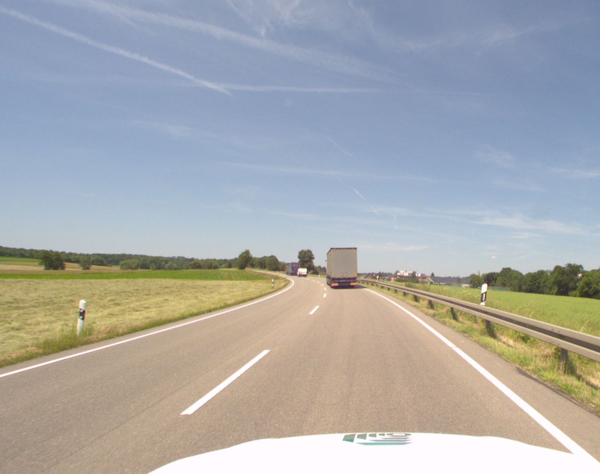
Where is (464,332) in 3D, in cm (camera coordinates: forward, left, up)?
(1002, -424, -240)

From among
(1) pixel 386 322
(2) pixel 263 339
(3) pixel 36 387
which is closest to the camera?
(3) pixel 36 387

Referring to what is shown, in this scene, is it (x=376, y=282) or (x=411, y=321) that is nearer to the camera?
(x=411, y=321)

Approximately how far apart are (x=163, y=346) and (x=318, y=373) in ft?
16.4

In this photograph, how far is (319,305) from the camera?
21.4m

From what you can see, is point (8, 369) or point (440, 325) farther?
point (440, 325)

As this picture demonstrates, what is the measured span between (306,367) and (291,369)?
266 mm

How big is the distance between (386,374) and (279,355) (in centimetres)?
259

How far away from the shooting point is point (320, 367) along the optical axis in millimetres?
6828

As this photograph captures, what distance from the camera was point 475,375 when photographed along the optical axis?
560cm

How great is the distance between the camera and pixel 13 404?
5.73 meters

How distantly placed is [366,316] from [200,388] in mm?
9557

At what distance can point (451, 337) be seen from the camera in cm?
913

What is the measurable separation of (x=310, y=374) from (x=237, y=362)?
1.83m

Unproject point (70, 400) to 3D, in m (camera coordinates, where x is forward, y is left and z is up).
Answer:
(5.69, 2.80, -2.04)

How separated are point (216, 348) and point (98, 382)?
2977 millimetres

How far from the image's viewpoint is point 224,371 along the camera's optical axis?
712cm

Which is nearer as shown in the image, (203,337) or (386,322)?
(203,337)

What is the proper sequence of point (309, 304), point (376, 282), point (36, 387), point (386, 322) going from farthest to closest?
point (376, 282) > point (309, 304) > point (386, 322) > point (36, 387)

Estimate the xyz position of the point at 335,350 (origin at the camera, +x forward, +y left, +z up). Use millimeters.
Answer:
(8260, -762, -2250)

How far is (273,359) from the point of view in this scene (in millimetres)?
7777

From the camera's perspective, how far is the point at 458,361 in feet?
21.8

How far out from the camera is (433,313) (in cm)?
1412
